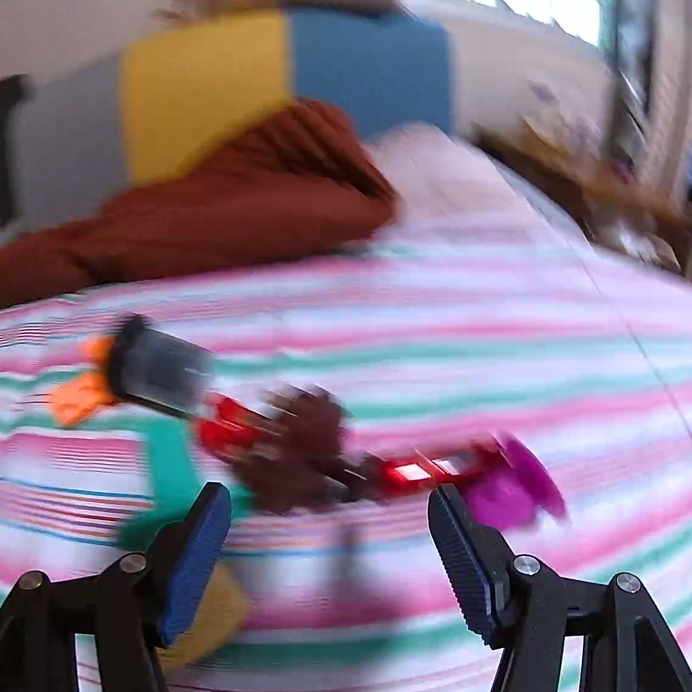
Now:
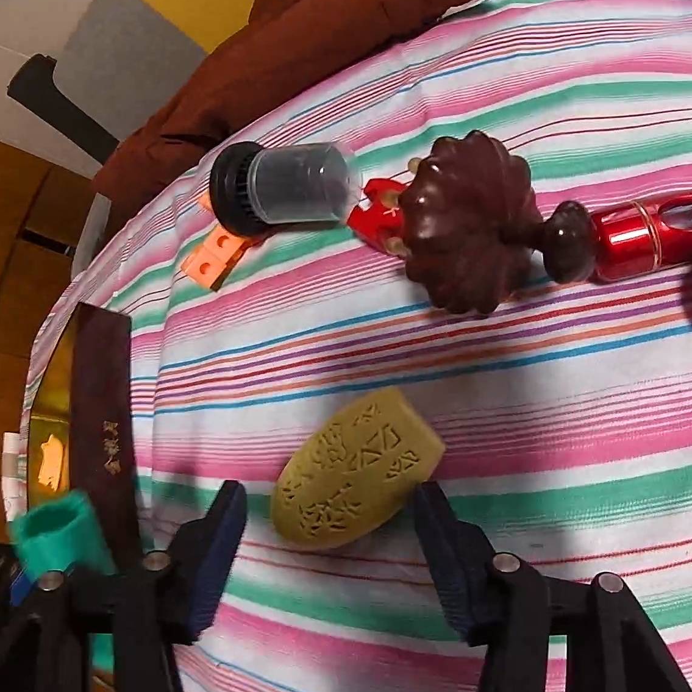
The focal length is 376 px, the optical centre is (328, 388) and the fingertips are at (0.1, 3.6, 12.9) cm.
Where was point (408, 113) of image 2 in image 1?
[269, 337]
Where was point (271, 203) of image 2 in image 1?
[141, 380]
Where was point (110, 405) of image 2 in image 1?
out of view
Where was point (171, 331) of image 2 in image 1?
[15, 448]
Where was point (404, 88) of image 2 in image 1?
[274, 312]
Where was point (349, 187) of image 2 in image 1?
[207, 390]
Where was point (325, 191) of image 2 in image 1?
[189, 389]
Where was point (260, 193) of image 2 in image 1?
[139, 370]
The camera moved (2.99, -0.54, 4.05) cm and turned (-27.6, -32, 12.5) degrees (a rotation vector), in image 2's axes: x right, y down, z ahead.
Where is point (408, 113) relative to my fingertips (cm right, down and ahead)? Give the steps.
Same point in image 1: (269, 337)
Lens distortion: too large to triangulate
Estimated depth ~ 16.8 cm
Right of the camera ~ 4.5 cm
Down from the camera ~ -15.6 cm
From the fingertips = (right, down, depth) - fingertips = (4.5, -15.6, 16.8) - (0.1, 3.6, 12.9) = (4.4, -19.2, 3.9) cm
Between the fingers? no
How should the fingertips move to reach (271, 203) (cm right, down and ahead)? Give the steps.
Same point in image 1: (141, 380)
Lens distortion: too large to triangulate
Estimated depth ~ 16.8 cm
Right of the camera ~ -2.8 cm
Down from the camera ~ -9.1 cm
From the fingertips = (right, down, depth) - fingertips = (-2.8, -9.1, 16.8) - (0.1, 3.6, 12.9) = (-2.9, -12.7, 3.9) cm
Between the fingers? no
